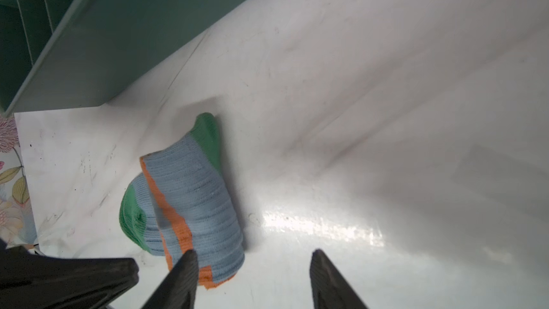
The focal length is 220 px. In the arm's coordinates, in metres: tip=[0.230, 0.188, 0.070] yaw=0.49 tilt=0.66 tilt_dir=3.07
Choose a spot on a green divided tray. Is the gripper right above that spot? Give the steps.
Green divided tray: pixel (81, 21)
Spot straight below the gripper: (298, 210)
Error right in the image ≈ -0.085 m
Error up in the image ≈ 0.103 m
Image right, in the arm's axes = (cos(yaw), sin(yaw)) = (cos(0.49), sin(0.49)) = (0.882, 0.471)
Image up, in the arm's axes = (-sin(yaw), cos(yaw)) = (-0.471, 0.882)
Move = error right * image right + error up * image up = -0.085 * (0.882, 0.471) + 0.103 * (-0.471, 0.882) = (-0.123, 0.051) m
New position = tip + move = (0.230, 0.188) + (-0.123, 0.051) = (0.107, 0.239) m
Length of the move = sqrt((-0.123)^2 + 0.051^2) = 0.133 m
Lined up (within 0.02 m)? 0.133 >= 0.02, so no
